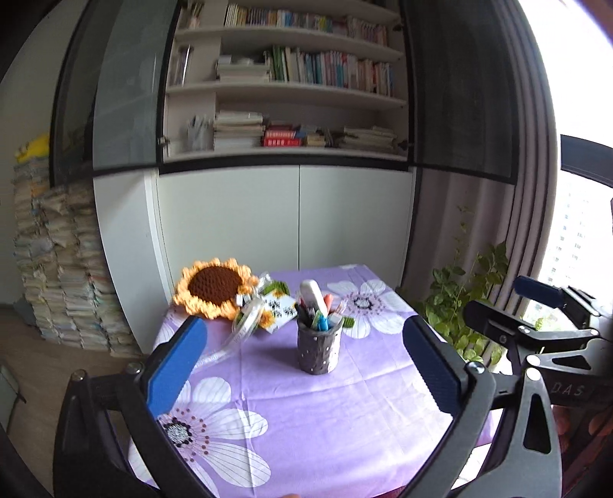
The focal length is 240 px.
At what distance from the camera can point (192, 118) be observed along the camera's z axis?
699 millimetres

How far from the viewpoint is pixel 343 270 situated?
0.721m

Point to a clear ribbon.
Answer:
[245, 329]

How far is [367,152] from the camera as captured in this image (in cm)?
87.0

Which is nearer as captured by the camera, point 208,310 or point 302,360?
point 302,360

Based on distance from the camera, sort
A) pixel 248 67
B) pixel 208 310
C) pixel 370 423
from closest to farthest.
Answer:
pixel 370 423, pixel 208 310, pixel 248 67

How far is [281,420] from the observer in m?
0.267

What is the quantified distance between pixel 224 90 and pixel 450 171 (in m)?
0.910

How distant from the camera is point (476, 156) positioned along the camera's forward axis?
0.612m

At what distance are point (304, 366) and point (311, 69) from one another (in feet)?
3.499

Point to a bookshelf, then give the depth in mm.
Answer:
[290, 77], 791 mm

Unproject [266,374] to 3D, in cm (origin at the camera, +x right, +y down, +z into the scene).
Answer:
(-6.9, 20.6, 35.0)

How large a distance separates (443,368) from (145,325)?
105.8 cm

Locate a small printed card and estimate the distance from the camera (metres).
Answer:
(279, 310), 0.477 metres

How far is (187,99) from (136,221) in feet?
1.586

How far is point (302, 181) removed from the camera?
32.46 inches

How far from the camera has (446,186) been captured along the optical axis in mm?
840

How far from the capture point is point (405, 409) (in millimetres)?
274

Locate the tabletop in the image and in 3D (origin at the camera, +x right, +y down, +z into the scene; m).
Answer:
(345, 402), at (0.056, 0.229, 0.300)

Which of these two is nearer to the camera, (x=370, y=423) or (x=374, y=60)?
(x=370, y=423)

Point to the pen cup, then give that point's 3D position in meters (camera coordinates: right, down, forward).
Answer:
(318,351), at (0.017, 0.151, 0.332)

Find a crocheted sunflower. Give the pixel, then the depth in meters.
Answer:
(215, 287), 0.483 meters

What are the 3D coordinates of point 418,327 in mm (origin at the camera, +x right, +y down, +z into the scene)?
(49, 34, 93)
